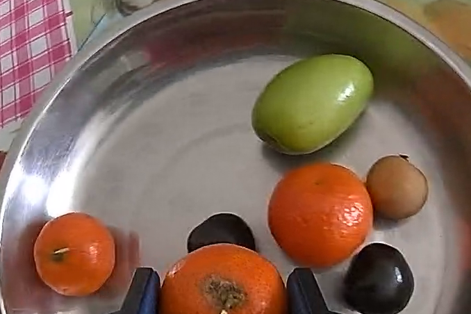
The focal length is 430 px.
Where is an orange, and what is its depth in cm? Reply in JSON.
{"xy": [319, 209], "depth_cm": 14.8}
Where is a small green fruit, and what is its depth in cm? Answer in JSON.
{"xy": [319, 96], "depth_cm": 16.5}
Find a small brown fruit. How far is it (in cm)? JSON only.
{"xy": [396, 184], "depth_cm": 15.7}
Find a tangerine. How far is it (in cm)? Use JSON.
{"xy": [76, 253], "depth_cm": 16.9}
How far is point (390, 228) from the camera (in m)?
0.172
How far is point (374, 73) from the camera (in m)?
0.184
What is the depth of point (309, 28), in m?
0.190
